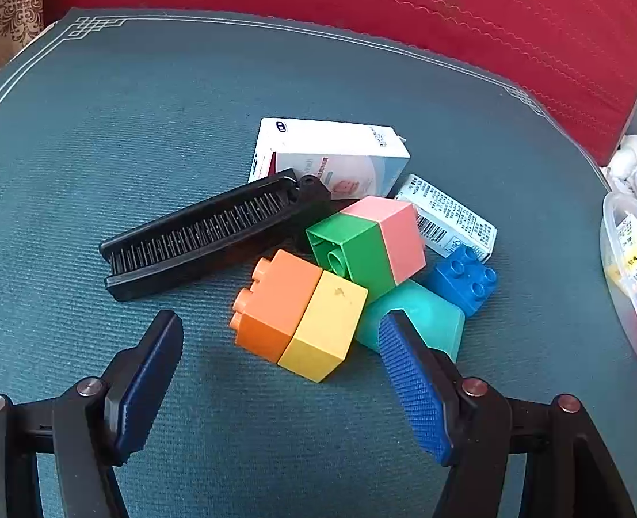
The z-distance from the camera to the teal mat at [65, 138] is 17.4 cm.
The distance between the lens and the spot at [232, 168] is 19.6 cm.
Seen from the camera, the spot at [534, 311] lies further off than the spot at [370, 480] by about 7.7 cm.
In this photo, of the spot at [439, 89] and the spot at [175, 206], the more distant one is the spot at [439, 89].
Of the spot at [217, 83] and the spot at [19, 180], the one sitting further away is the spot at [217, 83].
